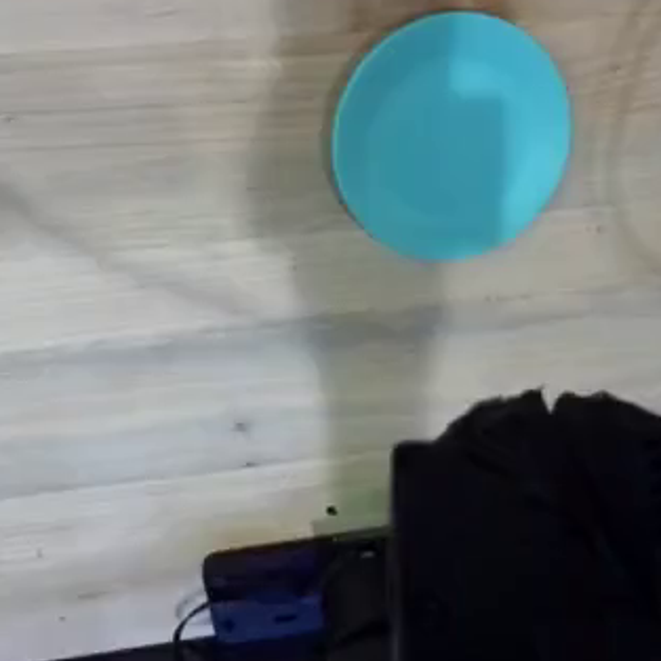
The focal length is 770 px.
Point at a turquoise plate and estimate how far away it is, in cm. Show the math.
Pixel: (449, 131)
Endpoints: (360, 225), (540, 45)
Size in the image = √((540 - 360)² + (225 - 45)²) = 255 px
Actual size ≈ 11.5 cm
Depth = focal length · actual size / size in the image = 770 · 11.5 / 255 = 34.7 cm
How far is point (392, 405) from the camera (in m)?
0.437
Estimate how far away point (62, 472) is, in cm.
42.6
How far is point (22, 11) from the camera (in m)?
0.316
